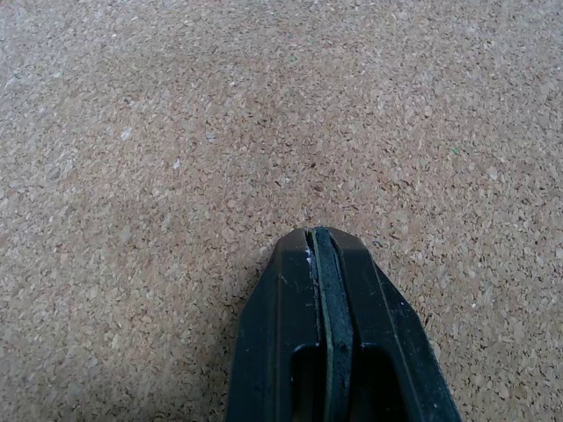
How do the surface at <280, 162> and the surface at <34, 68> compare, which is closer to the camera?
the surface at <280, 162>
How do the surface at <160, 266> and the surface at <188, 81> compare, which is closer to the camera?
the surface at <160, 266>
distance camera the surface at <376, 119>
~12.2 cm
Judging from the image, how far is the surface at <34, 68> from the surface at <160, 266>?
~10.4 cm
